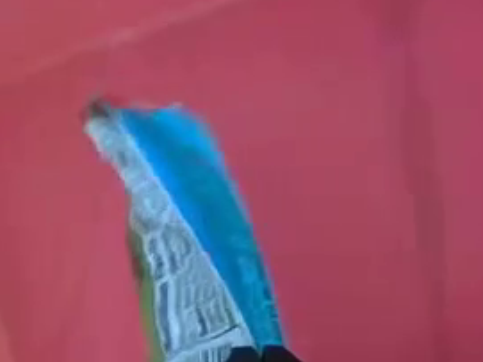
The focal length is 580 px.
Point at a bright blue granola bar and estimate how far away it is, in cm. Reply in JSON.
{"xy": [188, 243], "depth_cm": 13.0}
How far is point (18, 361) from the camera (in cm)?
25.0
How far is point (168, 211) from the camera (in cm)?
13.2
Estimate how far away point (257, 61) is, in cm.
22.9
